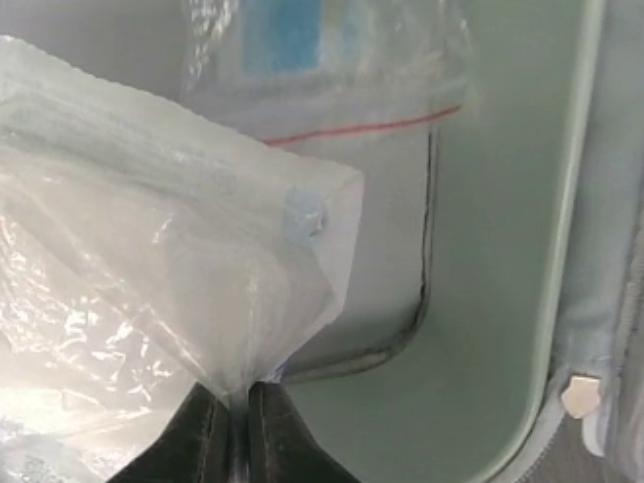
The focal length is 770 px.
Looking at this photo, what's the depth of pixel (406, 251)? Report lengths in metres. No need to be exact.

about 0.26 metres

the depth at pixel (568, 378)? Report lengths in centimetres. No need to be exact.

about 21 centimetres

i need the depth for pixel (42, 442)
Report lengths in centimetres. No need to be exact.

about 15 centimetres

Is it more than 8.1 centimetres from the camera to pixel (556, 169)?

yep

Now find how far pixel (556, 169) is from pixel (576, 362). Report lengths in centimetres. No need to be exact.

about 5 centimetres

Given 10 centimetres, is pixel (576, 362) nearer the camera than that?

nope

